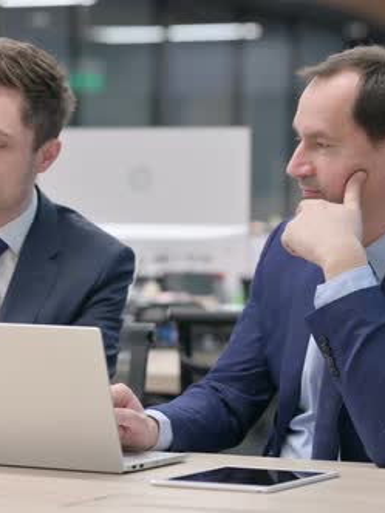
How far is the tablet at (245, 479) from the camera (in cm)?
198.6
